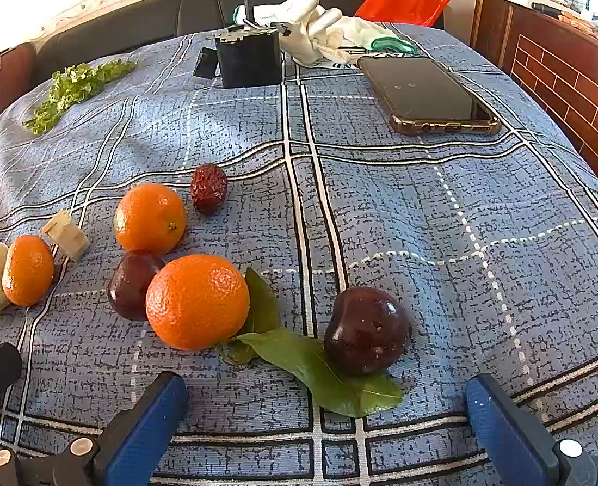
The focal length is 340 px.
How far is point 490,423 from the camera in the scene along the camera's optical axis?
0.072 m

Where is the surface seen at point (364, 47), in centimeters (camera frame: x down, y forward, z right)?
(-22.2, 32.5, 6.8)

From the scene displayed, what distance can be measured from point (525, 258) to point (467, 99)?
0.149m

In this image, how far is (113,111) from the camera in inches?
11.01

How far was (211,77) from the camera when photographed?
0.315m

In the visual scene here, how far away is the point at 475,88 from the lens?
0.237 m

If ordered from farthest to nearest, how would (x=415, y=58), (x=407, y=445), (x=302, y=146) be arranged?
(x=415, y=58) > (x=302, y=146) > (x=407, y=445)

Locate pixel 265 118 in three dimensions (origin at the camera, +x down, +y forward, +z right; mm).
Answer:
(-85, 217, -23)

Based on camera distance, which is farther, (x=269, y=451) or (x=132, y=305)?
(x=132, y=305)

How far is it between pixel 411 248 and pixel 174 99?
0.225 metres

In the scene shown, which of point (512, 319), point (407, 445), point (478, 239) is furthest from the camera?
point (478, 239)

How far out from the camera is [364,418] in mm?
94

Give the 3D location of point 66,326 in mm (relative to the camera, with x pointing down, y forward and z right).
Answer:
(37, 130, -114)

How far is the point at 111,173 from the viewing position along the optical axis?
213 millimetres

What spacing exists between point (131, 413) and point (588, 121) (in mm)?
960

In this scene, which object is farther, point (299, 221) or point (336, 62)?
point (336, 62)

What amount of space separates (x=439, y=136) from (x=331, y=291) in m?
0.133

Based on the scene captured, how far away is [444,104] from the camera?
0.676 ft

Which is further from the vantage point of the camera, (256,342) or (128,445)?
(256,342)

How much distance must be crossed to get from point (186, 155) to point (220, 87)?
4.53 inches

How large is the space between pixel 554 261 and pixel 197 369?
0.157 meters

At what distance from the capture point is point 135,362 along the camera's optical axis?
4.58 inches

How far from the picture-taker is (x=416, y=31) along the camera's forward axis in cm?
39.4
